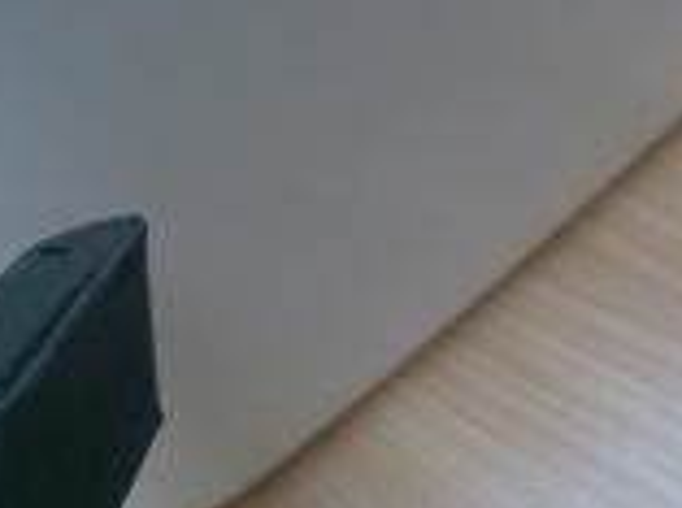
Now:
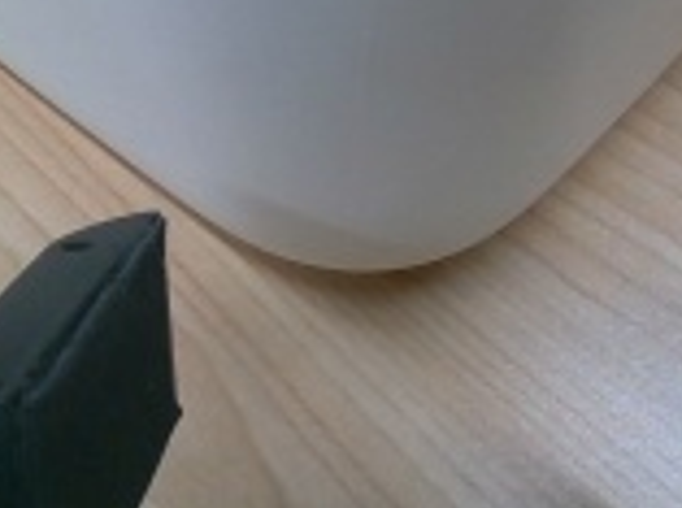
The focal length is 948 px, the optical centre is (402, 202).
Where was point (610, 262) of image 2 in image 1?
[495, 402]
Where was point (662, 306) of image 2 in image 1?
[531, 429]
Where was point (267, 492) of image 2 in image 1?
out of view
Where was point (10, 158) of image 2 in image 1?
hidden
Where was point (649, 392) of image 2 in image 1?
[522, 488]
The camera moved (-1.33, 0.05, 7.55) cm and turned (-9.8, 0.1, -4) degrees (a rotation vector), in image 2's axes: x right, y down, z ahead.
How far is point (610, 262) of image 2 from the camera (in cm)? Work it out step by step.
In image 1: (495, 402)
Lens distortion: small
Corrected for the turn = (495, 402) rotated by (9.8, -0.1, 4) degrees = (483, 243)
Shift in x = 483 − 610 = -127 px
Pixels from centre = 483 − 402 = 81 px
Depth = (focal length × move right − pixels from centre × move ahead) / shift = (948 × (-1.33) − 81 × 7.55) / (-127) = (-1260.84 − 611.55) / (-127) = -1872.39 / (-127) = 14.7 cm
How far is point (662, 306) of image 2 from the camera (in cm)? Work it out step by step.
In image 1: (531, 429)
Lens distortion: small
Corrected for the turn = (531, 429) rotated by (9.8, -0.1, 4) degrees = (516, 271)
Shift in x = 516 − 662 = -146 px
Pixels from centre = 516 − 402 = 114 px
Depth = (focal length × move right − pixels from centre × move ahead) / shift = (948 × (-1.33) − 114 × 7.55) / (-146) = (-1260.84 − 860.7) / (-146) = -2121.54 / (-146) = 14.5 cm
